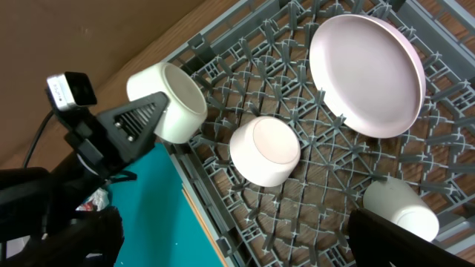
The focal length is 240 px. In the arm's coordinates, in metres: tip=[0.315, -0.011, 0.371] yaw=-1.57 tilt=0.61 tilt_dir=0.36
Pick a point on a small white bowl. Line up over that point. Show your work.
Small white bowl: at (264, 145)
Where the gripper would land: (280, 180)
Offset right in the image ≈ -0.022 m
Offset up in the image ≈ 0.053 m
Image right, in the arm's axes = (cos(yaw), sin(yaw)) = (cos(-1.57), sin(-1.57)) = (0.001, -1.000)
Image up, in the arm's axes = (-sin(yaw), cos(yaw)) = (1.000, 0.001)
Move = offset right × image right + offset up × image up = -0.022 × (0.001, -1.000) + 0.053 × (1.000, 0.001) = (0.053, 0.022) m
Goal = tip + move = (0.315, -0.011) + (0.053, 0.022) = (0.368, 0.011) m
Distance to move = √(0.053² + 0.022²) = 0.057 m
Lined up before moving (within 0.02 m)? 0.057 ≥ 0.02, so no
